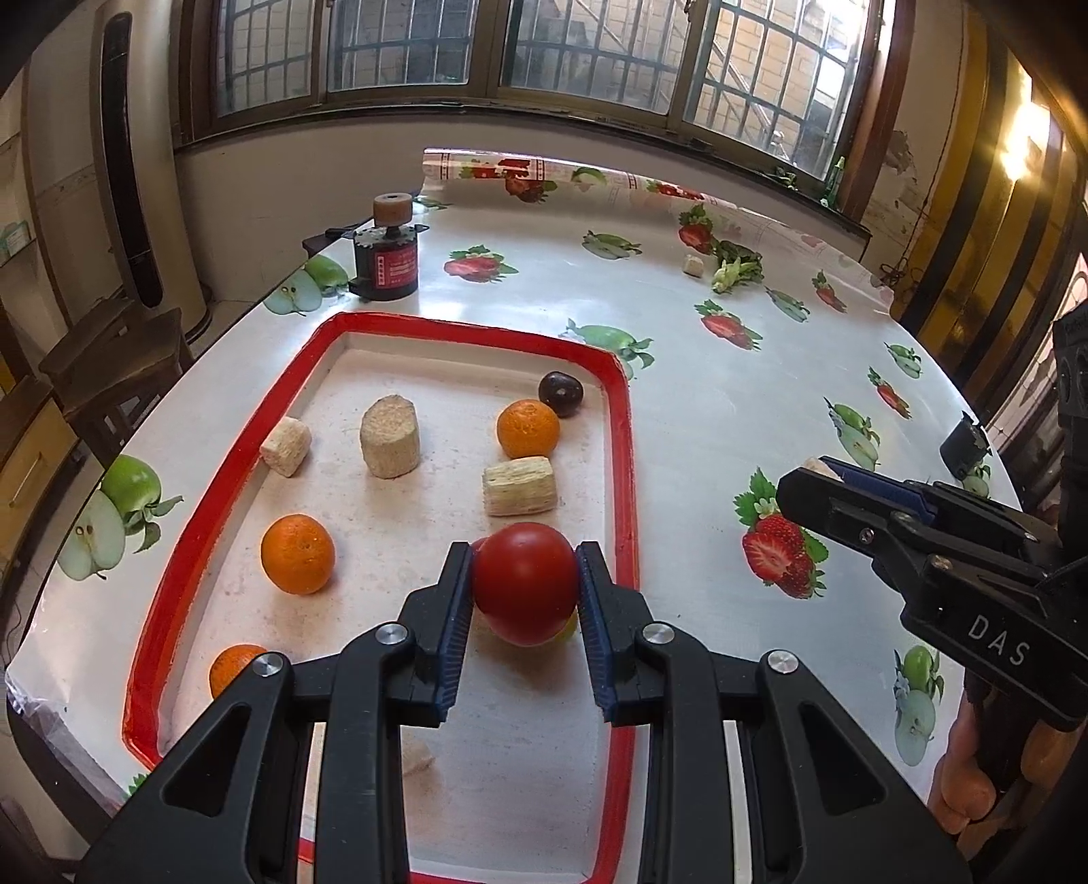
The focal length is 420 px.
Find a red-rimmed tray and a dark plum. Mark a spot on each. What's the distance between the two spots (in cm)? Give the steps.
Red-rimmed tray: pixel (630, 477), depth ≈ 20.9 cm
Dark plum: pixel (559, 393), depth ≈ 25.4 cm
Offset in the image plane ≈ 5.8 cm
Depth offset = 25.4 − 20.9 = 4.5 cm
Distance = √(offset in the image plane² + depth offset²) = √(5.8² + 4.5²) = 7.3 cm
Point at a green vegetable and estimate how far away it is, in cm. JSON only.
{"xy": [736, 267], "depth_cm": 45.6}
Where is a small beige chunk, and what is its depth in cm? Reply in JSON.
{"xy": [692, 264], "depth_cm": 46.1}
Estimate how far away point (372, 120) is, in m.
1.022
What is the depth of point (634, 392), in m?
0.296
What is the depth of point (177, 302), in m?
1.287
